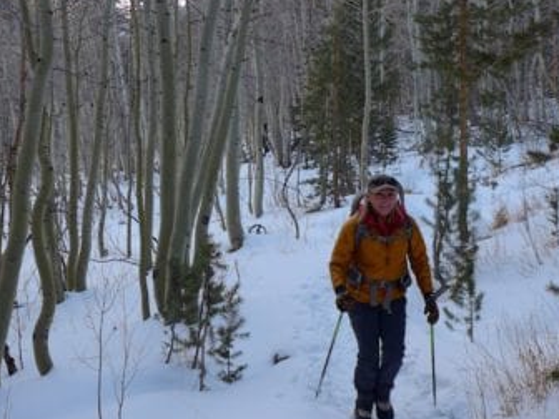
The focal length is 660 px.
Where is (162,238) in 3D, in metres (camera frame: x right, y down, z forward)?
(-1.22, 0.29, 6.97)

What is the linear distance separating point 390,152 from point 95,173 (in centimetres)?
1669

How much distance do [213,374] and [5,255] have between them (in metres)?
2.04

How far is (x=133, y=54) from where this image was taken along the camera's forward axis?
30.5 ft

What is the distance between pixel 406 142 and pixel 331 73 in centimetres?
1103

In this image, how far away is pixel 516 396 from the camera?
497cm

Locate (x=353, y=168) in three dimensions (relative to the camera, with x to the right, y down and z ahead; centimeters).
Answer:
(256, -143, 2274)

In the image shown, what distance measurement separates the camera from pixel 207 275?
558cm

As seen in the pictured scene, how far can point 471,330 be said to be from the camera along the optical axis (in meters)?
7.01

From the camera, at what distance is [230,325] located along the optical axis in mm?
5704

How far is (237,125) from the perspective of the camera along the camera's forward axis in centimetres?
1261

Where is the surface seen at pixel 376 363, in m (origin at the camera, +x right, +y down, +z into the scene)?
(0.70, 1.09, 4.85)

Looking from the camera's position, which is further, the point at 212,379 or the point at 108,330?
the point at 108,330

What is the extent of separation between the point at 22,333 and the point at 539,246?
23.5 feet

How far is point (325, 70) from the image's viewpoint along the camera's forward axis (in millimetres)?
20556

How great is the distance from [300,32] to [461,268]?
876 inches

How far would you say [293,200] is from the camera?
2237 centimetres

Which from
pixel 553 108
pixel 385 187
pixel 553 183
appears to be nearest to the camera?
pixel 385 187

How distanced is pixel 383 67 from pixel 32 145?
1915cm

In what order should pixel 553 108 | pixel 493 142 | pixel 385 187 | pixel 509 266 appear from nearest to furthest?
pixel 385 187, pixel 509 266, pixel 493 142, pixel 553 108

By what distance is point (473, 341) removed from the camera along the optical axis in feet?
23.0

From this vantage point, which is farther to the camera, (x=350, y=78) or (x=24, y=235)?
(x=350, y=78)
